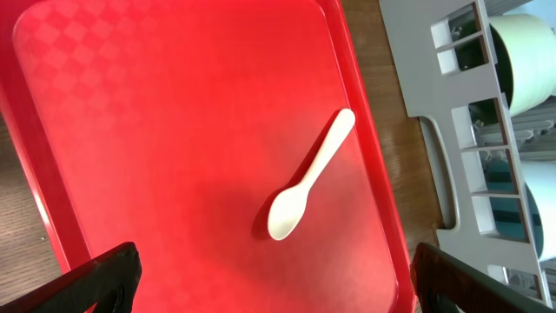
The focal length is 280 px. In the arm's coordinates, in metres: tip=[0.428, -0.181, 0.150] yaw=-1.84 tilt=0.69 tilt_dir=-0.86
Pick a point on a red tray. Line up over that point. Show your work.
Red tray: at (172, 98)
Going straight down, the gripper lands at: (198, 212)
Offset right in the image ≈ -0.026 m
Offset up in the image ≈ 0.094 m
Image right, in the arm's axes = (cos(yaw), sin(yaw)) = (cos(-1.84), sin(-1.84)) = (-0.266, -0.964)
Image up, in the arm's axes = (-sin(yaw), cos(yaw)) = (0.964, -0.266)
Move = offset right × image right + offset up × image up = -0.026 × (-0.266, -0.964) + 0.094 × (0.964, -0.266) = (0.098, 0.000) m
New position = tip + move = (0.428, -0.181) + (0.098, 0.000) = (0.526, -0.181) m
Length of the move = √(0.098² + 0.000²) = 0.098 m
Lined up to begin with (within 0.02 m)? 0.098 ≥ 0.02, so no
